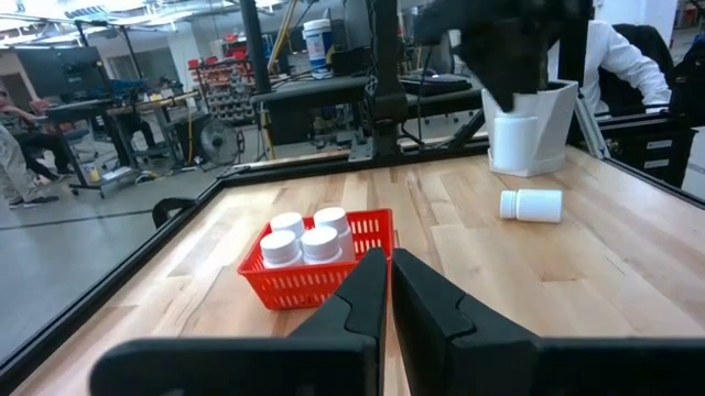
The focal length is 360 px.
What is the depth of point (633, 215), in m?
0.42
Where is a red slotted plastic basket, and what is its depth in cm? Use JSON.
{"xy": [292, 287], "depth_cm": 33.6}
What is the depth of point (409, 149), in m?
0.71
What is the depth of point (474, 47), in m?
0.31
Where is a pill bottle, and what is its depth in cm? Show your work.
Pixel: (320, 240)
Edges: (303, 248), (339, 243)
Size in the image = √((339 − 303)² + (248 − 243)²) = 36 px
Actual size ≈ 3.3 cm
Depth = focal length × actual size / size in the image = 360 × 3.3 / 36 = 33.0 cm
